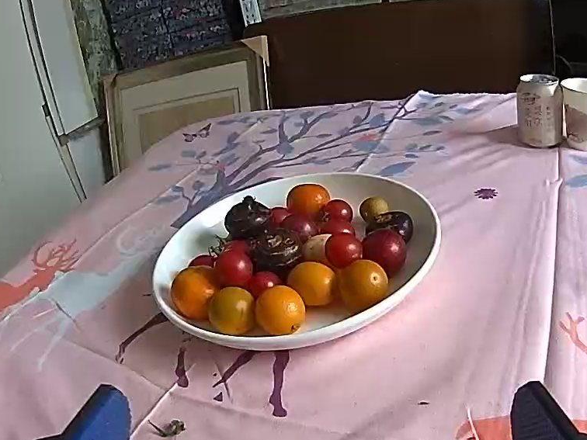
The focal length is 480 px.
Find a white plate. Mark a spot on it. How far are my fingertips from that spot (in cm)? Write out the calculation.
Where the fingertips would meet: at (326, 385), depth ≈ 12.9 cm
White plate: at (200, 238), depth ≈ 48.4 cm
Ahead = object depth − fingertip depth = 48.4 − 12.9 = 35.5 cm
Right of the fingertips ≈ -12.7 cm
Down from the fingertips ≈ -5.2 cm
Distance = √(ahead² + right² + down²) = √(35.5² + (-12.7)² + (-5.2)²) = 38.1 cm
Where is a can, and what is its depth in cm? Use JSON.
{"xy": [541, 129], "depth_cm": 57.3}
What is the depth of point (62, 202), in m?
1.529
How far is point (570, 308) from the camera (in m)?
0.329
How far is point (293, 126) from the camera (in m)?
0.802
